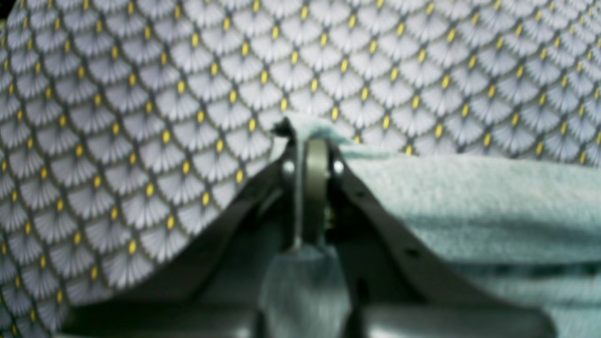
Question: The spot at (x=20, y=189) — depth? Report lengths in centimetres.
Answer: 18.2 cm, roughly.

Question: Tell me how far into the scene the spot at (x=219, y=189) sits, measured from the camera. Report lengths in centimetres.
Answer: Maybe 18.3 cm.

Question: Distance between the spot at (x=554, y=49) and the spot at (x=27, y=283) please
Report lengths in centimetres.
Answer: Roughly 43.3 cm in a straight line.

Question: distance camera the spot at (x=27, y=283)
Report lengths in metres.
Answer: Close to 0.174 m.

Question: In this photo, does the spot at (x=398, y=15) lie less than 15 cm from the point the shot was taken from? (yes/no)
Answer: no

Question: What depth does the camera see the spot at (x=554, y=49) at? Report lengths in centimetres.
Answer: 20.1 cm, roughly.

